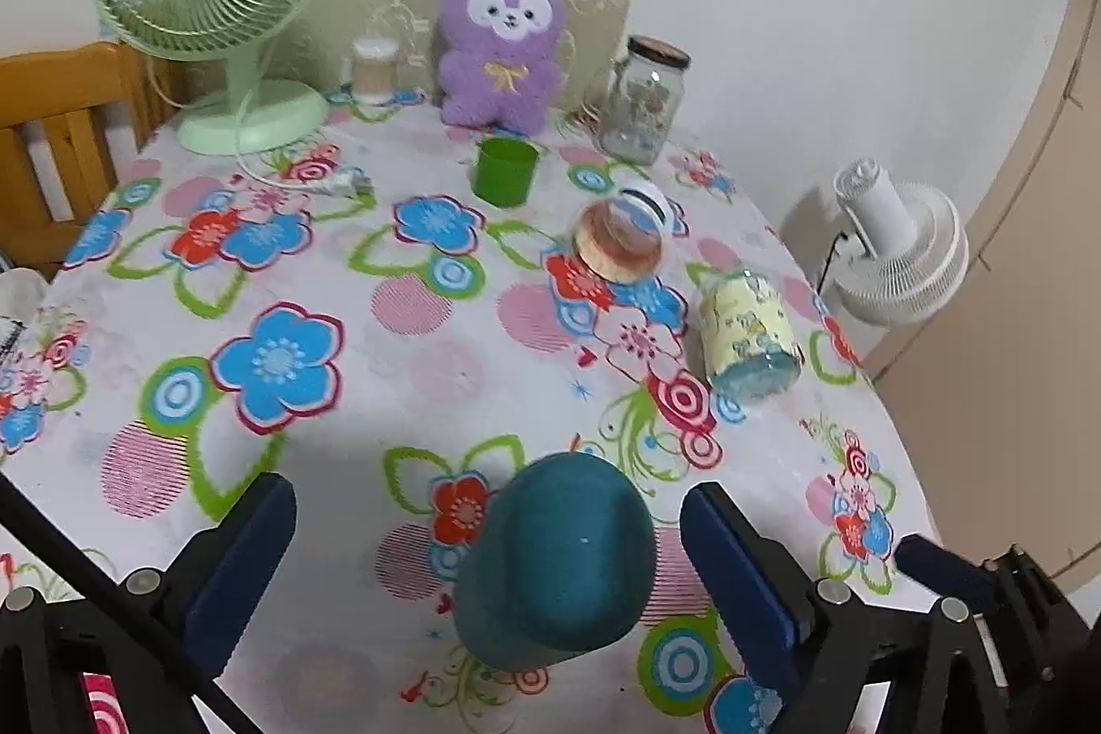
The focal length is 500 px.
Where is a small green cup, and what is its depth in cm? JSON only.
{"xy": [503, 170], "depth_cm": 40.2}
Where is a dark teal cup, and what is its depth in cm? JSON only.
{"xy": [556, 553], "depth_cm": 13.0}
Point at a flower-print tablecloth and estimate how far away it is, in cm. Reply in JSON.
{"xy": [398, 359], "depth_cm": 30.2}
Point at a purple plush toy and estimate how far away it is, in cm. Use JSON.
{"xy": [499, 34], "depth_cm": 45.7}
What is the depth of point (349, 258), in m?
0.355
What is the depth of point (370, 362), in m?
0.298
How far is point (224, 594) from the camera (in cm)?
7.2
